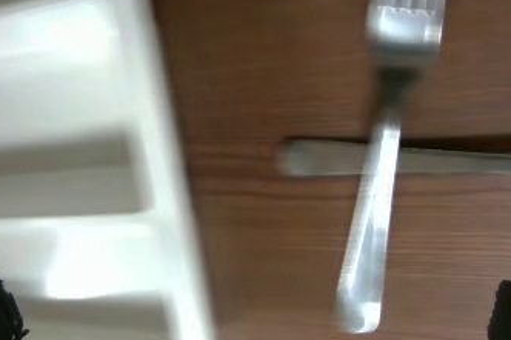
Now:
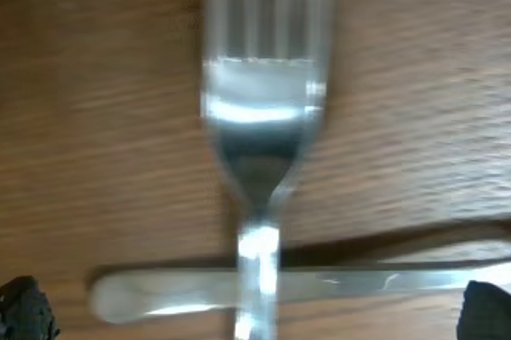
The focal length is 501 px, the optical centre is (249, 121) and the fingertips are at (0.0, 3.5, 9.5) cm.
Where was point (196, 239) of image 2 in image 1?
[350, 124]
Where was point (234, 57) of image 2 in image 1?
[386, 6]
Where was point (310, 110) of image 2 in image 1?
[429, 40]
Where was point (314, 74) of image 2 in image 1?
[432, 21]
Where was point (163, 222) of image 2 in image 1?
[335, 109]
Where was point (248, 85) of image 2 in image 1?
[396, 22]
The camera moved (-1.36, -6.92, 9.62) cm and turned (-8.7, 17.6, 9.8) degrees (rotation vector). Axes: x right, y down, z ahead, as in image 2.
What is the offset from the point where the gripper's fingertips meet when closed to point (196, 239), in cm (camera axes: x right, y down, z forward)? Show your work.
Match in image 1: (350, 124)
Lens distortion: small
Without the rotation = (350, 124) rotated by (8.7, -17.6, -9.8) degrees = (188, 44)
Shift in y = 44 - 239 = -195 px
Pixels from centre = 44 - 121 = -77 px
Depth = (focal length · move down - pixels from centre · move ahead) / shift = (501 · (-6.92) - (-77) · 9.62) / (-195) = (-3466.92 - (-740.74)) / (-195) = -2726.18 / (-195) = 14.0 cm
Right of the camera = (x - centre x) · depth / focal length = (196 - 249) · 14.0 / 501 = -1.5 cm
Down from the camera = (y - centre y) · depth / focal length = (239 - 121) · 14.0 / 501 = 3.3 cm
Offset = (right, down, depth) - fingertips = (-1.5, 3.3, 14.0) - (0.0, 3.5, 9.5) = (-1.5, -0.2, 4.5) cm
If I closed now, would that point be between the fingertips? no
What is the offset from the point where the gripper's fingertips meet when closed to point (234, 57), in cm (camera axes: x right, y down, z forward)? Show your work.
Match in image 1: (386, 6)
Lens distortion: small
Without the rotation = (386, 6) rotated by (8.7, -17.6, -9.8) degrees = (204, -82)
Shift in y = -82 - 57 = -139 px
Pixels from centre = -82 - 121 = -203 px
Depth = (focal length · move down - pixels from centre · move ahead) / shift = (501 · (-6.92) - (-203) · 9.62) / (-139) = (-3466.92 - (-1952.86)) / (-139) = -1514.06 / (-139) = 10.9 cm
Right of the camera = (x - centre x) · depth / focal length = (234 - 249) · 10.9 / 501 = -0.3 cm
Down from the camera = (y - centre y) · depth / focal length = (57 - 121) · 10.9 / 501 = -1.4 cm
Offset = (right, down, depth) - fingertips = (-0.3, -1.4, 10.9) - (0.0, 3.5, 9.5) = (-0.3, -4.9, 1.4) cm
If I closed now, would that point be between the fingertips? no
